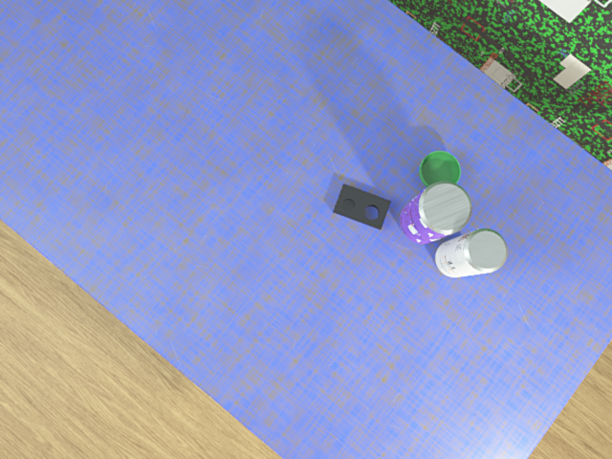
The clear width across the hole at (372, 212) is 22 millimeters.
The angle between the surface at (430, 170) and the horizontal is 0°.
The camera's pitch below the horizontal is 82°.
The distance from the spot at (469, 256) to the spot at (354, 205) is 196 millimeters.
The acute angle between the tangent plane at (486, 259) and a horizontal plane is 0°.
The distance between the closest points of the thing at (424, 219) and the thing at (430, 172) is 11 millimeters.
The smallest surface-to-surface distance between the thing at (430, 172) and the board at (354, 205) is 52 millimeters.
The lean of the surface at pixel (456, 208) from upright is 90°.
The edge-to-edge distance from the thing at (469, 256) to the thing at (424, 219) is 9 millimeters.
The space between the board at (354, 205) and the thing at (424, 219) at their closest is 20 millimeters.
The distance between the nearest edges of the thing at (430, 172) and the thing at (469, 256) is 69 millimeters.
